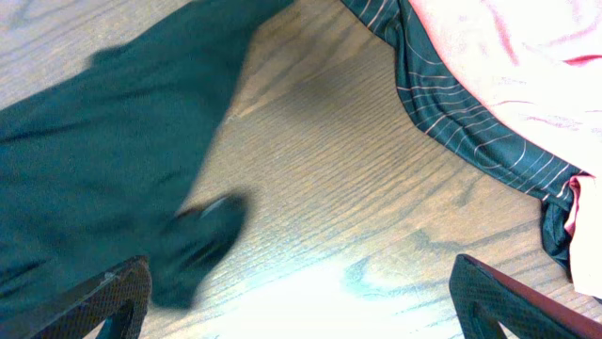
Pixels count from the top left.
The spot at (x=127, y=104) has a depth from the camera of 33 centimetres.
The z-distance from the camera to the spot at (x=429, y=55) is 28 centimetres.
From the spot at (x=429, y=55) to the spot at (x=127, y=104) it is 32 centimetres.
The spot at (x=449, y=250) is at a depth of 28 centimetres.
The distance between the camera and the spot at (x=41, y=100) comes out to 35 centimetres.
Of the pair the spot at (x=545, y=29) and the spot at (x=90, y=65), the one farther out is the spot at (x=90, y=65).
